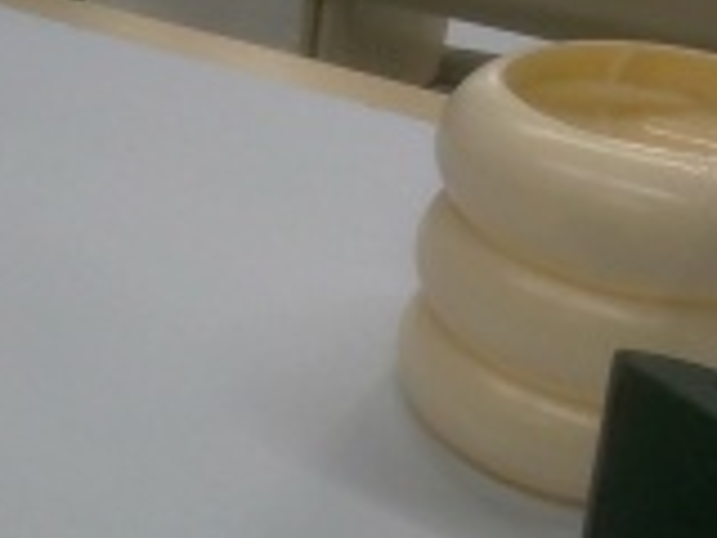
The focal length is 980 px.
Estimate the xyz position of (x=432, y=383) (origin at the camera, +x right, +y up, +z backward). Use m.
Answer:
(0.020, -0.033, -0.290)

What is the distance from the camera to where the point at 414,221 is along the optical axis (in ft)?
1.363

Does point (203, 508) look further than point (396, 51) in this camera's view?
No

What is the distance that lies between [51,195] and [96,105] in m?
0.099

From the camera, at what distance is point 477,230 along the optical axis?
0.877 ft

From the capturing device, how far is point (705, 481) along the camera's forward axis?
0.091 meters

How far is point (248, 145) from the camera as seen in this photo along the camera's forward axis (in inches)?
18.06

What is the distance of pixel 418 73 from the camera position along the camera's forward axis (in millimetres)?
2246

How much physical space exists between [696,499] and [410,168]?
370 mm

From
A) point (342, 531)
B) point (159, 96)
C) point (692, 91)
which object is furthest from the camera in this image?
point (159, 96)

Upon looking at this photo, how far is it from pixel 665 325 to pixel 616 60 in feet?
0.297

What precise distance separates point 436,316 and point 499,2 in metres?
1.516

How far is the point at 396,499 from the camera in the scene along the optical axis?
0.275 m

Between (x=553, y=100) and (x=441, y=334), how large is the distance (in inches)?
2.89

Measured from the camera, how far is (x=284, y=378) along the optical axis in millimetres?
314

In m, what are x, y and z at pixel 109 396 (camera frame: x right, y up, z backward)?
(-0.076, -0.039, -0.293)

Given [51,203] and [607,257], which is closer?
[607,257]

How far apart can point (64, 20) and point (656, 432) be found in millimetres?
607

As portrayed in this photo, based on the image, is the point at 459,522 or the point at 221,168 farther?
the point at 221,168

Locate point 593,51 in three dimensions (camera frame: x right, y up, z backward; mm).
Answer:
(63, 61, -302)

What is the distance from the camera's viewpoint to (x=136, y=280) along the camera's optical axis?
1.147ft

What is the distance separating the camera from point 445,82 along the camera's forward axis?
234.3cm

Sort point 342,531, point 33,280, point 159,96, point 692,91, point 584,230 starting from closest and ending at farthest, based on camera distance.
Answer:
point 584,230, point 342,531, point 692,91, point 33,280, point 159,96
